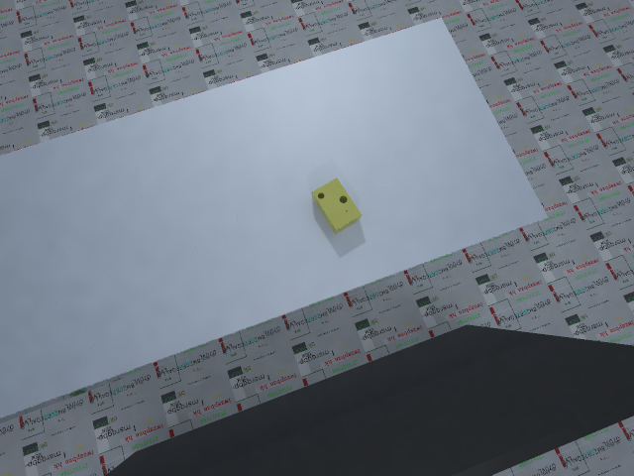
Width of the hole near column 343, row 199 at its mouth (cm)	1.8
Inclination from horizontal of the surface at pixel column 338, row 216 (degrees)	0
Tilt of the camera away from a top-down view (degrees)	12
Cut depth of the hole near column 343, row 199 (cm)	2.4
